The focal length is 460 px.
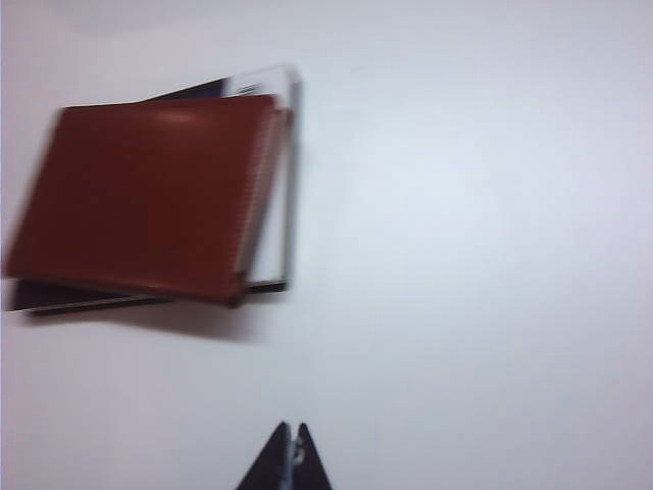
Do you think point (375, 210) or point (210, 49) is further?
point (210, 49)

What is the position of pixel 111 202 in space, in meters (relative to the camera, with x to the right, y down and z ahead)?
(-0.164, -0.030, 0.346)

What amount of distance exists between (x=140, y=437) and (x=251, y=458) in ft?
0.295

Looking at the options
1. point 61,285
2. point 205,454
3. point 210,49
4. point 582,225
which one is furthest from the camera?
point 210,49

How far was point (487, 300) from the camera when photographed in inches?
10.79

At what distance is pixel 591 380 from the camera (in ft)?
0.801

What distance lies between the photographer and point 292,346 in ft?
1.013

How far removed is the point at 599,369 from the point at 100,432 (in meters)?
0.332

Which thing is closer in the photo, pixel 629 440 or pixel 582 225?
pixel 629 440

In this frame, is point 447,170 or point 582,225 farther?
point 447,170

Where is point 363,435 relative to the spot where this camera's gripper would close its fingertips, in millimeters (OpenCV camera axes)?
(28, 76, 180)

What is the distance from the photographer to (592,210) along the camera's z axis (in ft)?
0.880

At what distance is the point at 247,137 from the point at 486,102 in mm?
163

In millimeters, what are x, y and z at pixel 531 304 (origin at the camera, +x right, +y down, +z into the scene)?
(113, 35, 265)

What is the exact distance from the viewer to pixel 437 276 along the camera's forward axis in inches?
11.37

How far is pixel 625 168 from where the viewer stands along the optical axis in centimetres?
26.8

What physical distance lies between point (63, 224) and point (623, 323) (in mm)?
382

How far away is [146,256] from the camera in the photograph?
318mm

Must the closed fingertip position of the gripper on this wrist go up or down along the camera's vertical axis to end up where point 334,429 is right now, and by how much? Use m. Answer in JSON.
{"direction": "down", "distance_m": 0.076}

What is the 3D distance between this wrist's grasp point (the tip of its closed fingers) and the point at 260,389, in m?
0.223

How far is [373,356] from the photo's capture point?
28.8 centimetres

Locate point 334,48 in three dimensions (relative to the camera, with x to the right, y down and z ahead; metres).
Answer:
(0.001, -0.157, 0.375)

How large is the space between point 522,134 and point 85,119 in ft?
1.117

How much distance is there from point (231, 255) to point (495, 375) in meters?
0.172

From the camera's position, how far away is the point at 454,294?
28.2 cm

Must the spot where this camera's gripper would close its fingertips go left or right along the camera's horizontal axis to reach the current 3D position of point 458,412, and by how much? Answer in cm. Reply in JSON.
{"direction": "right", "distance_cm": 8.0}

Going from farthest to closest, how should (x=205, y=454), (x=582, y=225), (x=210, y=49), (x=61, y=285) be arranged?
(x=210, y=49) > (x=61, y=285) > (x=205, y=454) > (x=582, y=225)
